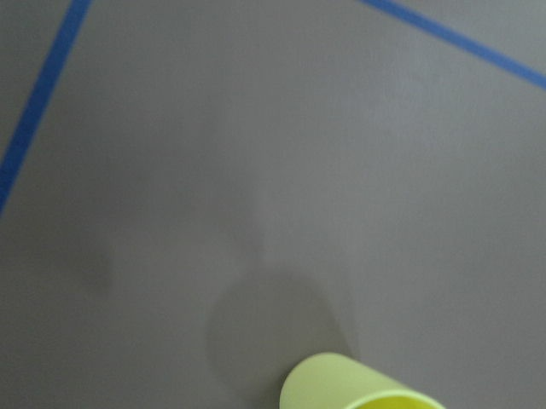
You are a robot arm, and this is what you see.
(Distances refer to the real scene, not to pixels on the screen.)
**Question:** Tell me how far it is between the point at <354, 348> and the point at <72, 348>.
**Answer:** The point at <72, 348> lies at a distance from the point at <354, 348> of about 163 mm.

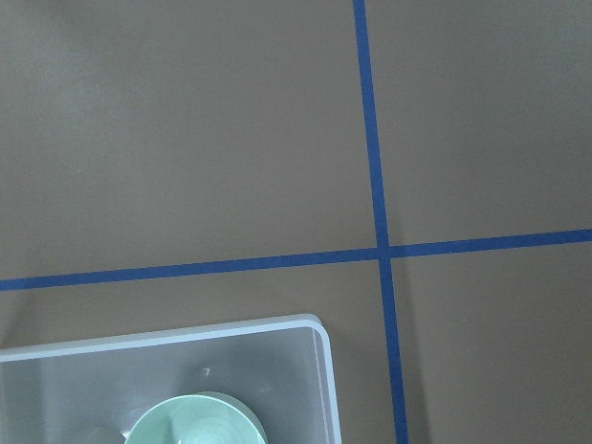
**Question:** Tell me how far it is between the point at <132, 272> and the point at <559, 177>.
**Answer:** The point at <559, 177> lies at a distance from the point at <132, 272> of about 373 mm.

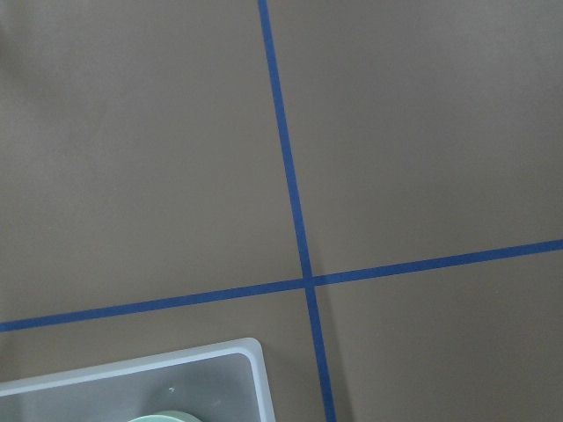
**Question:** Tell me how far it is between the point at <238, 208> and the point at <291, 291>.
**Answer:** The point at <291, 291> lies at a distance from the point at <238, 208> of about 103 mm.

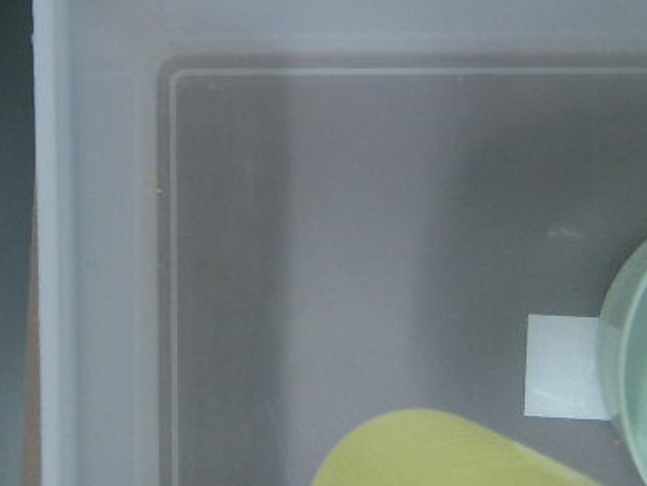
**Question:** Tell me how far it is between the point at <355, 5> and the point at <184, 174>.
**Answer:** The point at <184, 174> lies at a distance from the point at <355, 5> of about 84 mm.

